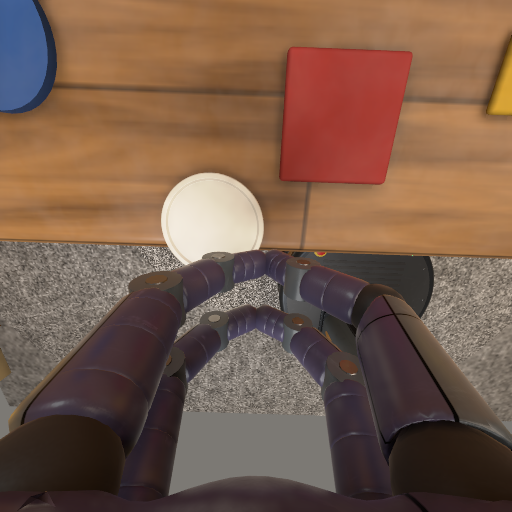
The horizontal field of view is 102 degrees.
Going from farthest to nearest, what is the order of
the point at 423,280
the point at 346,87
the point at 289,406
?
the point at 289,406, the point at 423,280, the point at 346,87

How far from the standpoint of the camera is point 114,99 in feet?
0.584

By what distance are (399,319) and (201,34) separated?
23.8 centimetres

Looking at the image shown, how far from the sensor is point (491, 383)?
127.6cm

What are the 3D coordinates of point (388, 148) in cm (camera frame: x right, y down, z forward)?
(11.8, -9.5, 18.2)

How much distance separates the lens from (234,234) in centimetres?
21.1

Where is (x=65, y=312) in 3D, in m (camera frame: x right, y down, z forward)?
(-1.048, 0.311, 1.127)

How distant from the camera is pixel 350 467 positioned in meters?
0.067

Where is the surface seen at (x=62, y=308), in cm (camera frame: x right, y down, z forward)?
(-105.7, 28.7, 111.9)

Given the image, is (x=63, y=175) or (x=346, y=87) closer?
(x=346, y=87)

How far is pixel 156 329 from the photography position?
0.204ft

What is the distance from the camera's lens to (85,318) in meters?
1.139

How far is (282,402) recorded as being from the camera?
1.339 meters

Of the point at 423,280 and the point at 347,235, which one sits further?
the point at 423,280

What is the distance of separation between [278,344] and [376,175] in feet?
3.806

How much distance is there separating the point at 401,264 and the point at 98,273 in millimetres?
1374

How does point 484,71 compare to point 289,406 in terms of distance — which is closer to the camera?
point 484,71

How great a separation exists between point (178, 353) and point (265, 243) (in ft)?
0.458

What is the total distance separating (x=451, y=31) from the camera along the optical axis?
162 millimetres

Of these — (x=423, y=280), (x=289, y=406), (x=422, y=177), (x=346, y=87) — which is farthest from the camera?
(x=289, y=406)

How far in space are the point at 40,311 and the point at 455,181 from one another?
170.3cm

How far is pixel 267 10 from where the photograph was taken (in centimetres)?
15.9

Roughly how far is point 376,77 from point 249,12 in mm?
112
